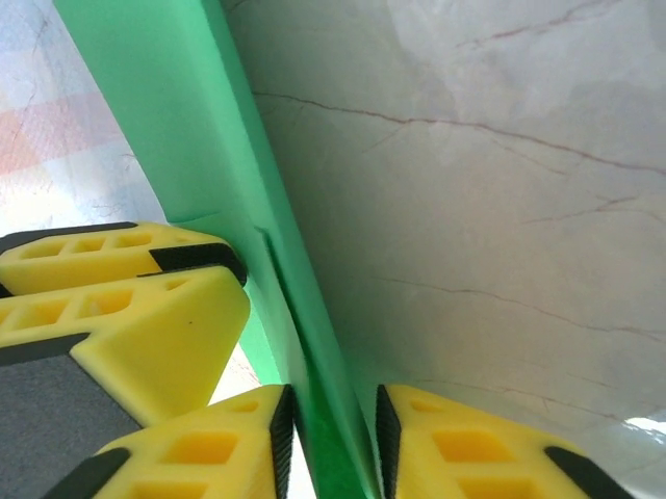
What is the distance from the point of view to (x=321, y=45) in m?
0.071

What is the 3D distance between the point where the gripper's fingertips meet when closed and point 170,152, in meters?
0.081

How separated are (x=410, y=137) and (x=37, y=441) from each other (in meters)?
0.090

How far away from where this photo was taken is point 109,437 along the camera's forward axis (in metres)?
0.082

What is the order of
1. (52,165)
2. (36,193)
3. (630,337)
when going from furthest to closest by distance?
(36,193) > (52,165) > (630,337)

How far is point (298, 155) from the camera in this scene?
88 millimetres

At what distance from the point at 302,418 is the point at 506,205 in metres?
0.059

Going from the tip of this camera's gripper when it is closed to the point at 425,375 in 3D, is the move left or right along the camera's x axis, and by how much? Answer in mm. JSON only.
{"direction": "right", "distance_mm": 22}

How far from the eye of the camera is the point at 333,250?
0.095 meters

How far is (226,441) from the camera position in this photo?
69 mm

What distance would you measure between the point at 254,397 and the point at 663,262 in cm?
7.1

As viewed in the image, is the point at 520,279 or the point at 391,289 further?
the point at 391,289

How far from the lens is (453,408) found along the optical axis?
0.075m

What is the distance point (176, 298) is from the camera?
90 millimetres

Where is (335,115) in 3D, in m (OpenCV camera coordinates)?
(0.001, -0.025, 0.077)

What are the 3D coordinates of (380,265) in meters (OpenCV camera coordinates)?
(0.011, 0.003, 0.088)

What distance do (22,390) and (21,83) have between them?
0.481ft

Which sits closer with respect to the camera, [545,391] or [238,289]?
[545,391]

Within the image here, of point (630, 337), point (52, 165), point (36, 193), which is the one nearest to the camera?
point (630, 337)

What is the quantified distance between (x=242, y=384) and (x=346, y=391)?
10.2 centimetres

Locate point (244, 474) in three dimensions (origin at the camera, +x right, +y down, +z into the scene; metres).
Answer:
(-0.012, 0.031, 0.056)

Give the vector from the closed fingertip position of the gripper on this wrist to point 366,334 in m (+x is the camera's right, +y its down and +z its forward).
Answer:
(0.008, -0.014, 0.010)

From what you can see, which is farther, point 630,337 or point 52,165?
point 52,165

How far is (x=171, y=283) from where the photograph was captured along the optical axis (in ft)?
0.314

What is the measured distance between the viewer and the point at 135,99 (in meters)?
0.113

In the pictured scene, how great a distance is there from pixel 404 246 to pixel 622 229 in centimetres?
3.6

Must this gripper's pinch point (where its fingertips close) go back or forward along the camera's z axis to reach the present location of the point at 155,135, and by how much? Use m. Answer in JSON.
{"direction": "forward", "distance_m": 0.023}
